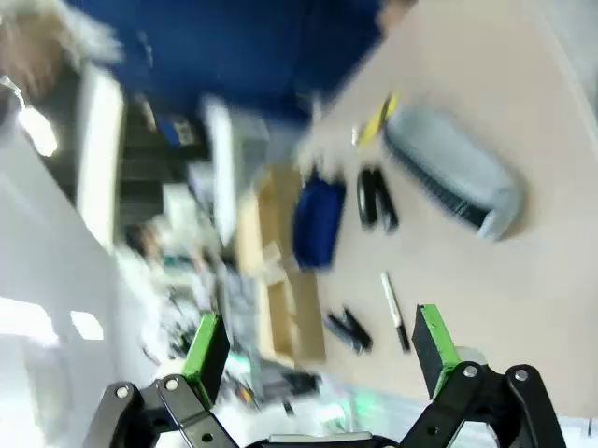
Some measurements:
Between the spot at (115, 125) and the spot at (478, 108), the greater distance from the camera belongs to the spot at (115, 125).
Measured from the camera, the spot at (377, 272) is 60.9cm away.
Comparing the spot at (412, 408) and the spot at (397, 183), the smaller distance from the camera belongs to the spot at (397, 183).
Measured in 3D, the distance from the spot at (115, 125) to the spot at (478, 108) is 574.1cm.
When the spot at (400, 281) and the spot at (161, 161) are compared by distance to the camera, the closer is the spot at (400, 281).
